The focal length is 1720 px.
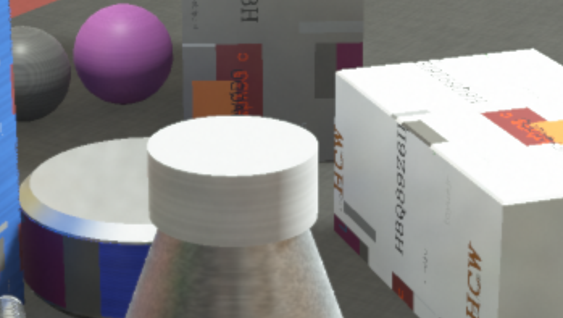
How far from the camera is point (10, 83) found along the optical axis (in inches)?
20.51

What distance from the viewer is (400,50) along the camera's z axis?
0.808m

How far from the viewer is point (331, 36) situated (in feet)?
2.142

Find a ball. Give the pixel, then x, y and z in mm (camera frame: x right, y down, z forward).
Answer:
(123, 54), at (-65, -43, 709)

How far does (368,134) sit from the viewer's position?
1.856 feet

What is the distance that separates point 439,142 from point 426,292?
4.8 cm

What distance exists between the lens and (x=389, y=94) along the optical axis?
564 mm

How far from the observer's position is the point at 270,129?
0.309 m

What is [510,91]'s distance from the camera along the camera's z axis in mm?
567

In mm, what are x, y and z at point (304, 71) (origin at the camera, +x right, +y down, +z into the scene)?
(9, -33, 657)

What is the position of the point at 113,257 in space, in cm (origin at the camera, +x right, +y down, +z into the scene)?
(-5.1, 3.0, 52.4)

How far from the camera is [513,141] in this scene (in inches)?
20.59

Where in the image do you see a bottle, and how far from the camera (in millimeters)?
(234, 315), 296 millimeters

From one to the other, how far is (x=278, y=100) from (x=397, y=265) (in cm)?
12.5
